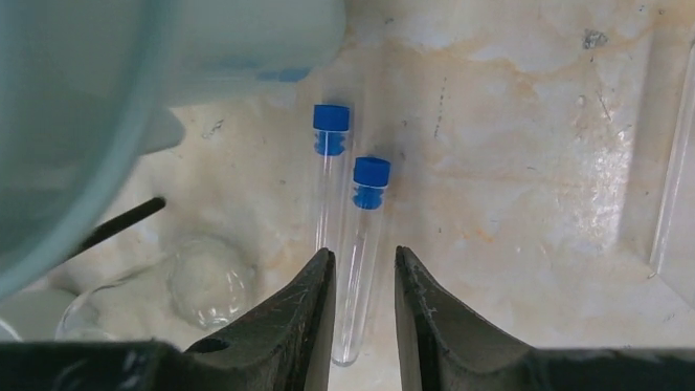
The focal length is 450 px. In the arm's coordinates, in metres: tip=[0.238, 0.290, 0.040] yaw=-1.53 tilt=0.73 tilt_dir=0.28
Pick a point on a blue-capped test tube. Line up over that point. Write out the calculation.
Blue-capped test tube: pixel (373, 168)
Where the gripper would land: (381, 238)
Gap right in the image ≈ -0.001 m
Gap up in the image ≈ 0.028 m
Image right, in the arm's axes = (cos(yaw), sin(yaw)) = (cos(-1.53), sin(-1.53)) = (0.041, -0.999)
Image up, in the arm's axes = (-sin(yaw), cos(yaw)) = (0.999, 0.041)
Move = gap right · image right + gap up · image up = -0.001 · (0.041, -0.999) + 0.028 · (0.999, 0.041) = (0.028, 0.002) m
New position = tip + move = (0.238, 0.290) + (0.028, 0.002) = (0.266, 0.292) m
Length of the move = √(0.028² + 0.002²) = 0.028 m
Lined up already (within 0.02 m)? 0.028 ≥ 0.02, so no
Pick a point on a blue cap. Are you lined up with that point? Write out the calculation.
Blue cap: pixel (330, 113)
Where the gripper would land: (381, 238)
Gap right in the image ≈ -0.016 m
Gap up in the image ≈ 0.047 m
Image right, in the arm's axes = (cos(yaw), sin(yaw)) = (cos(-1.53), sin(-1.53)) = (0.041, -0.999)
Image up, in the arm's axes = (-sin(yaw), cos(yaw)) = (0.999, 0.041)
Move = gap right · image right + gap up · image up = -0.016 · (0.041, -0.999) + 0.047 · (0.999, 0.041) = (0.046, 0.018) m
New position = tip + move = (0.238, 0.290) + (0.046, 0.018) = (0.284, 0.308) m
Length of the move = √(0.046² + 0.018²) = 0.049 m
Lined up (within 0.02 m)? 0.049 ≥ 0.02, so no
